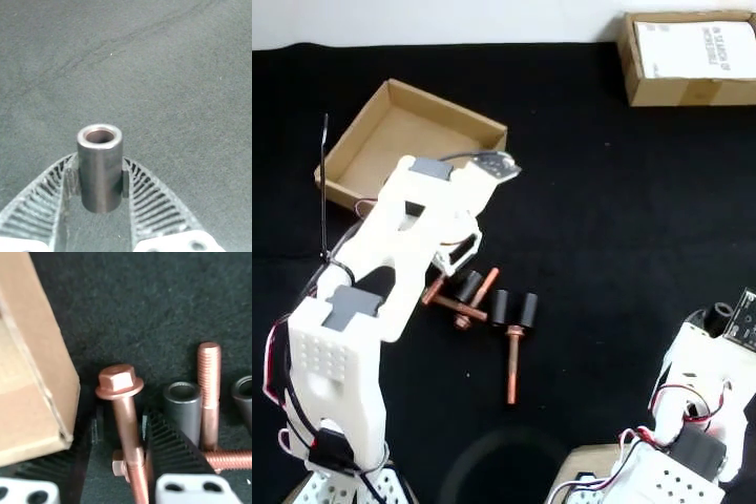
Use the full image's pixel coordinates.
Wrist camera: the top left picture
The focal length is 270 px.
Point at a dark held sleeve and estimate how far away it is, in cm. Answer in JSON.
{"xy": [100, 170], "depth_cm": 10.9}
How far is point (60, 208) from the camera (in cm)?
9.4
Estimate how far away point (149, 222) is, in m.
0.087
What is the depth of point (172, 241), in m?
0.077
